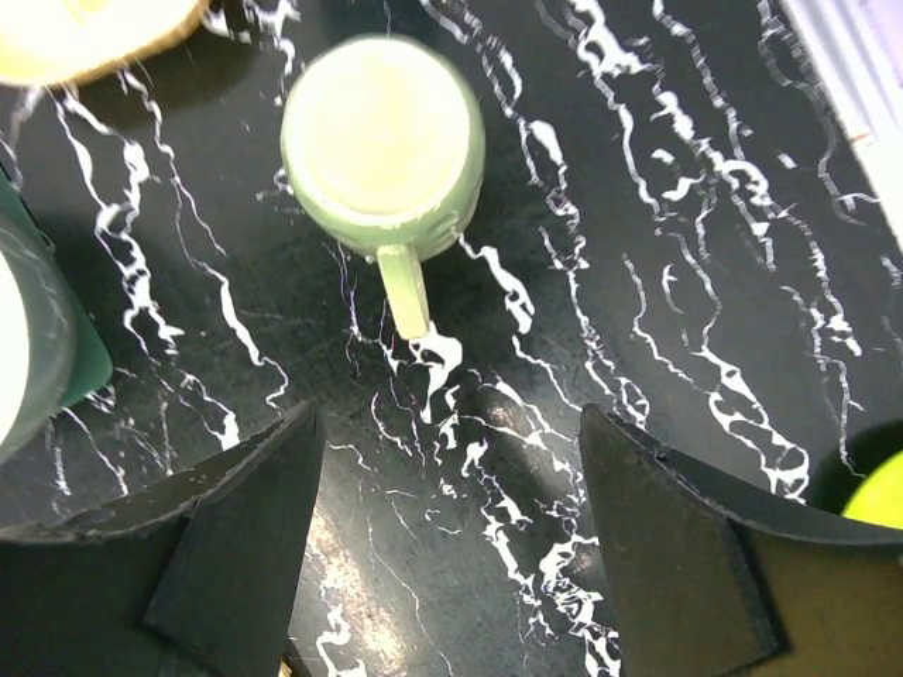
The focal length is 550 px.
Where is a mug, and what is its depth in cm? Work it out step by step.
Position in the image: (384, 134)
Edge pixels: (326, 230), (481, 113)
Size in pixels = √((481 - 326)² + (230 - 113)²) = 194 px
Physical size ≈ 7.8 cm
Depth = focal length · physical size / size in pixels = 550 · 7.8 / 194 = 22.1 cm
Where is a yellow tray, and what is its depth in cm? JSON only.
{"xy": [54, 41], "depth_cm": 29.2}
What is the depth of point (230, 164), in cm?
30.0
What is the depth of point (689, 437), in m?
0.312
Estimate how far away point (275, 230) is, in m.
0.303
